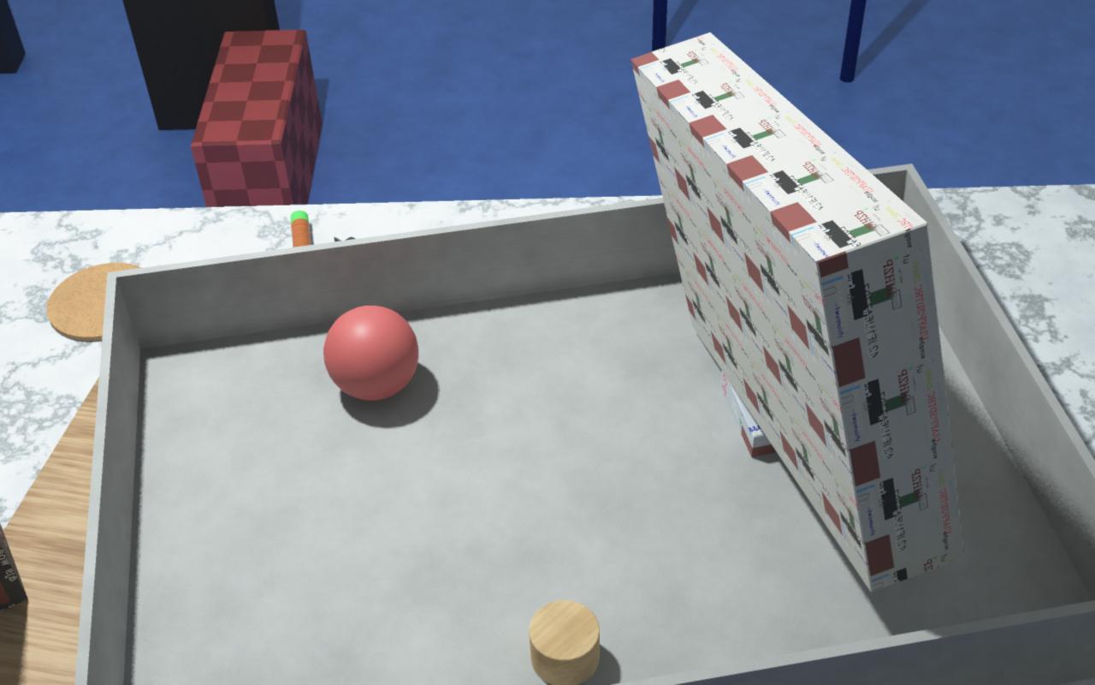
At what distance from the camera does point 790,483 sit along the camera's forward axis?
2.952 feet

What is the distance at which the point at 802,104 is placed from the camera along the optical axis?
259.6 cm

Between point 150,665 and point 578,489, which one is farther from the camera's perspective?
point 578,489

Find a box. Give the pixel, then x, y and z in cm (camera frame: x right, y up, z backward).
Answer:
(809, 304), at (12.9, 1.9, -66.1)

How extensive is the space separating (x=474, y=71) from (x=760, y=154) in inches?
80.43

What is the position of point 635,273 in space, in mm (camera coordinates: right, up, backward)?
(68, 53, -1044)

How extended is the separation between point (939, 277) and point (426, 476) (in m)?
0.401

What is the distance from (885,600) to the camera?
83.2 cm

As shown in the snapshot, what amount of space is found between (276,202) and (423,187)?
0.946ft

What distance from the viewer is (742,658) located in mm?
806

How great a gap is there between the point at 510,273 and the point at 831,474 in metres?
0.361

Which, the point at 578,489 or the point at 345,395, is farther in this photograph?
the point at 345,395

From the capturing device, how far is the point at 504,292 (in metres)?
1.033

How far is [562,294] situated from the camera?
3.403 feet

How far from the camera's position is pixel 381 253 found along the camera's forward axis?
0.985m

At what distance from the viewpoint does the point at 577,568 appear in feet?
2.807

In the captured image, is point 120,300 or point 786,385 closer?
point 786,385

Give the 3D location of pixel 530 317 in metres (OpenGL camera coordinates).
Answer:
(-0.013, 0.019, -1.021)
